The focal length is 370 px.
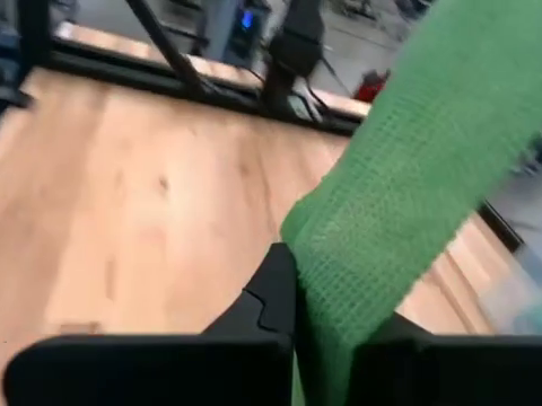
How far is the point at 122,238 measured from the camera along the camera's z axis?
344 millimetres

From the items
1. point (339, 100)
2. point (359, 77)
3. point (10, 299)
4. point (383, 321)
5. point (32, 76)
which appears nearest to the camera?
point (383, 321)

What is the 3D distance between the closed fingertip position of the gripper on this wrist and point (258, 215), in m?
0.329

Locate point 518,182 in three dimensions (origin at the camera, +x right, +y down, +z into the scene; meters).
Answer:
(2.165, -0.184, 3.236)

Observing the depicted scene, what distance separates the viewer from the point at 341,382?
0.065m

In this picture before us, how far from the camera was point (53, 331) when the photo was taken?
263 mm

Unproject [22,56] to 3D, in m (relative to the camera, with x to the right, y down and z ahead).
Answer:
(-0.343, -0.202, 0.483)

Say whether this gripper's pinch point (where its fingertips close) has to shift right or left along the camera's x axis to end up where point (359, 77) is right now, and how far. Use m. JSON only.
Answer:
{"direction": "right", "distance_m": 0.835}

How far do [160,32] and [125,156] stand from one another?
20.1cm

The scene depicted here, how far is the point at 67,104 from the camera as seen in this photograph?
0.460m

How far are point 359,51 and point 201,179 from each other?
13.926 feet

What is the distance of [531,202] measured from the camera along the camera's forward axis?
2.992 meters

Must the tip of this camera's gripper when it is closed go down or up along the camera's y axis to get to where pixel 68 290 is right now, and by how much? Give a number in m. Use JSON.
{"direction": "down", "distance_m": 0.053}

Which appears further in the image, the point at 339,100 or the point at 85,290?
the point at 339,100

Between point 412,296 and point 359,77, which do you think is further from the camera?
point 359,77

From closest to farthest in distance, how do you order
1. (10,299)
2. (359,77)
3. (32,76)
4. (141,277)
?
(10,299)
(141,277)
(32,76)
(359,77)

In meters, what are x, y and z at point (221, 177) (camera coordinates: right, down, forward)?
(-0.064, -0.033, 0.467)

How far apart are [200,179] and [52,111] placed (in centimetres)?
20.4

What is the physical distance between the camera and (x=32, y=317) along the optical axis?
263 mm

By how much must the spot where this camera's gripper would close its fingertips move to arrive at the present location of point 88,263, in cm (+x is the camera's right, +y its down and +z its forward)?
(-16.6, 3.5, 20.2)

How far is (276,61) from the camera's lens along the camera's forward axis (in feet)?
1.893

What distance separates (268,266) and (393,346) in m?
0.042

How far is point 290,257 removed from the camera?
92 millimetres

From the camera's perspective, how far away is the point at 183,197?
16.30 inches

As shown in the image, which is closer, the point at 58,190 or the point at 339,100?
the point at 58,190

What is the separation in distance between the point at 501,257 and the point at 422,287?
208mm

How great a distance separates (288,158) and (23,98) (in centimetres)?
35.9
